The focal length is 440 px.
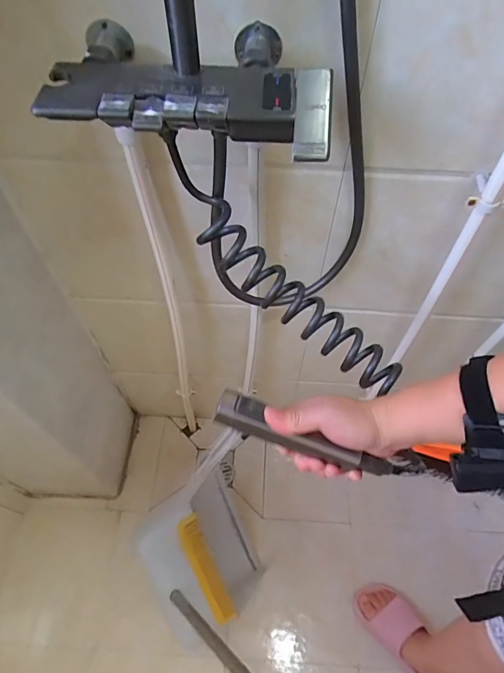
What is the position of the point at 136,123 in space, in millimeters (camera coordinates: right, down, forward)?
(-98, -180, 377)

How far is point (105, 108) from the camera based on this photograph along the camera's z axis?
0.372 metres

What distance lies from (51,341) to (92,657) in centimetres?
75.6

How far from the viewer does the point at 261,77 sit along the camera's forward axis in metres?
0.402

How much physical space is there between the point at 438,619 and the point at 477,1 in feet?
3.953

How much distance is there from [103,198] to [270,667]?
1.036 m

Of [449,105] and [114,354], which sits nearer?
[449,105]

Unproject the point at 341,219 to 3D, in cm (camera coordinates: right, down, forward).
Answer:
(12.6, -16.5, 62.6)

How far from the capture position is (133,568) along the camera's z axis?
3.609 ft

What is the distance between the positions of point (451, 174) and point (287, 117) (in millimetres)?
282

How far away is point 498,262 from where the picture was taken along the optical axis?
69.2 centimetres

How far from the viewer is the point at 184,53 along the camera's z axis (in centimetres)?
38.2

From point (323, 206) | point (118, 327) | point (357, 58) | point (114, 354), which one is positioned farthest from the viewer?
point (114, 354)

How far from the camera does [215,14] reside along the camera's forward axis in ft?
1.437

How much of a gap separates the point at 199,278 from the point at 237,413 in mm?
413

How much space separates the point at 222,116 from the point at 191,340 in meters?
0.609

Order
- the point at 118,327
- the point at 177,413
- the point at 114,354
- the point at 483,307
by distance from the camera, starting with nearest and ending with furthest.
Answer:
the point at 483,307
the point at 118,327
the point at 114,354
the point at 177,413

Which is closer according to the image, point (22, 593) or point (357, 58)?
point (357, 58)

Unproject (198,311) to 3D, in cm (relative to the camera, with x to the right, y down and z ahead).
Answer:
(-10.4, -4.7, 85.7)

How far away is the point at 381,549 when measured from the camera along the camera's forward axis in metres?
1.157

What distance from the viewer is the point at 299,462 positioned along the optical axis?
1.404 feet

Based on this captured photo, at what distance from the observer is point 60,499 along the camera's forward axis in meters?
1.175

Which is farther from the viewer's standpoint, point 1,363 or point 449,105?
point 1,363
